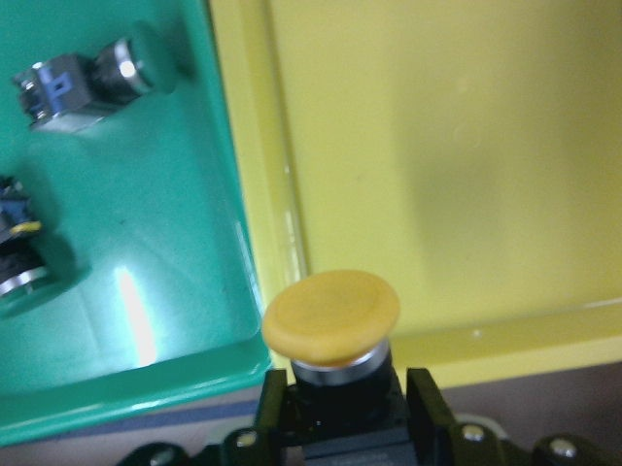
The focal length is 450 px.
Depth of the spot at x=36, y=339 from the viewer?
0.289 m.

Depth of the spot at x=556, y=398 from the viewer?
0.288 m.

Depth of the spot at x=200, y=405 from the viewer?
0.294 m.

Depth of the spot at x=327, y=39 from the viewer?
0.260 m.

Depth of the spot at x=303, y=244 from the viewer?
0.276 m.

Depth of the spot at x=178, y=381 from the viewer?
0.271 m.

